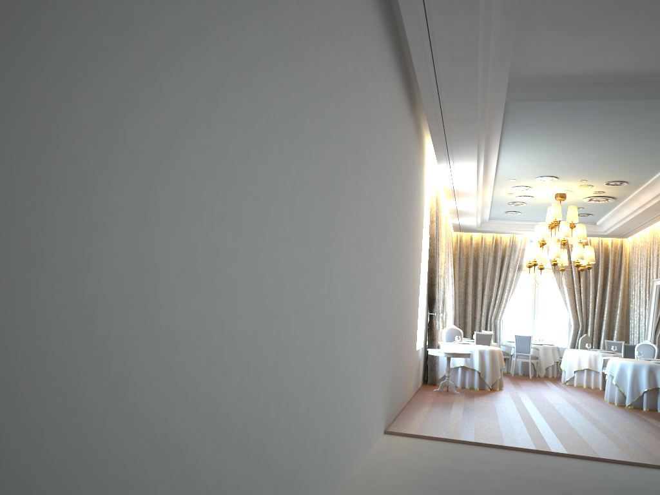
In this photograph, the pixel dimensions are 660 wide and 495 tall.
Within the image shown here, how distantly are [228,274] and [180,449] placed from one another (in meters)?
0.69

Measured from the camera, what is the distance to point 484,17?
17.1 feet

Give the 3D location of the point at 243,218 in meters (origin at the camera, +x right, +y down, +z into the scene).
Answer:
(-0.37, -0.13, 2.45)

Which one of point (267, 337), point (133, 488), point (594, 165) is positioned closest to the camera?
point (133, 488)

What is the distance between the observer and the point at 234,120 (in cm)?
232

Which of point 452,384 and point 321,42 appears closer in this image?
point 321,42

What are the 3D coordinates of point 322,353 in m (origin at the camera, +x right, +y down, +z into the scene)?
(-0.05, 0.71, 3.83)

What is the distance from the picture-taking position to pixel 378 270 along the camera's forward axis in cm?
587

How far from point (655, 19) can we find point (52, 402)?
6561 mm

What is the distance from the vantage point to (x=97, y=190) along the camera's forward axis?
4.93 feet

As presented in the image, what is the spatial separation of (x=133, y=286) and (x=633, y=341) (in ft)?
54.9

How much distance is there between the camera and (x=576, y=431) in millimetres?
7650

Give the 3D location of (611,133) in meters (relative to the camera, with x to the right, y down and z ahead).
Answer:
(4.25, -1.72, 8.63)

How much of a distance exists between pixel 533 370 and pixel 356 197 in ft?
41.2

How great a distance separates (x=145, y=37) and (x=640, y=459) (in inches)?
265

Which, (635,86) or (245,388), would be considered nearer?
(245,388)

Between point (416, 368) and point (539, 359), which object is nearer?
point (416, 368)

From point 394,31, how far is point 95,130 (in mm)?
5228

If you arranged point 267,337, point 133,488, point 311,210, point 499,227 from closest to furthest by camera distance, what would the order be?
point 133,488
point 267,337
point 311,210
point 499,227

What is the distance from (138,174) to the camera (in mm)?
1684

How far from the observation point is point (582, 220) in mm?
15694

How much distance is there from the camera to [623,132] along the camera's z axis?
853 centimetres

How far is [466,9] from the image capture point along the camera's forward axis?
4981 millimetres
